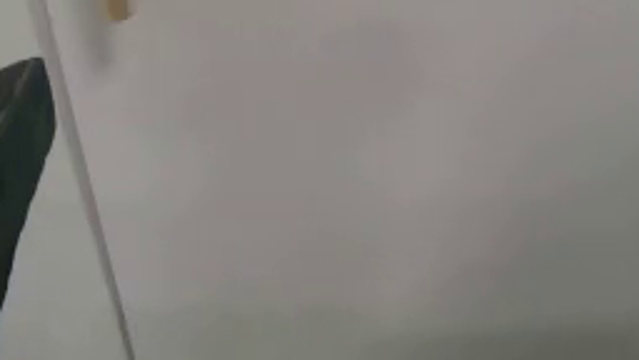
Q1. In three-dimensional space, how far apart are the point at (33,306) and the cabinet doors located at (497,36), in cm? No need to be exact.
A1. ~31 centimeters

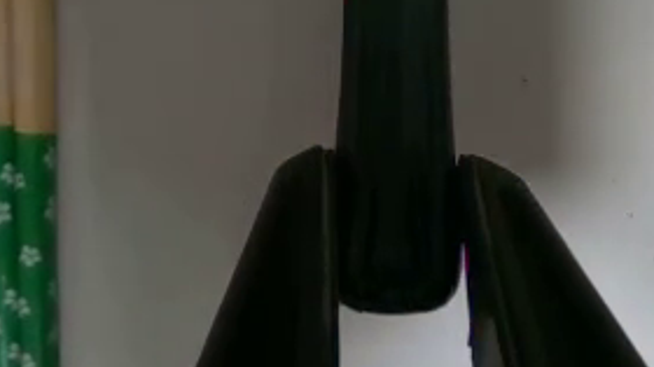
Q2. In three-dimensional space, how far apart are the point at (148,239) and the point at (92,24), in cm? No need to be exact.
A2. ~5 centimeters

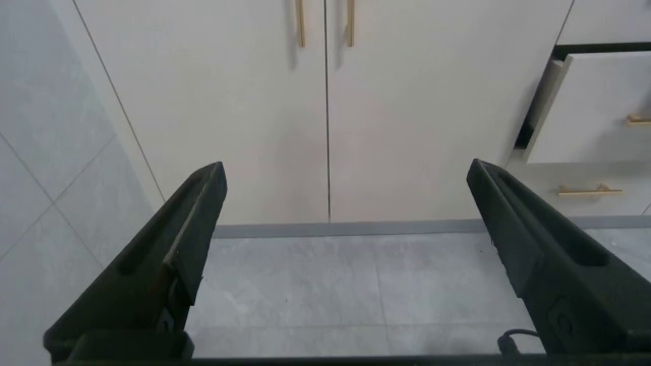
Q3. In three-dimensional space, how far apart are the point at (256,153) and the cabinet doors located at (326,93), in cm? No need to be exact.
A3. ~21 centimeters

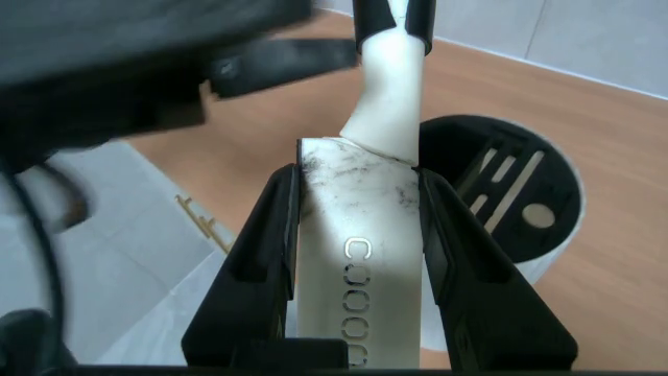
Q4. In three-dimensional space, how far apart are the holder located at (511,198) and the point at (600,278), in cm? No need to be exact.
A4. ~25 centimeters

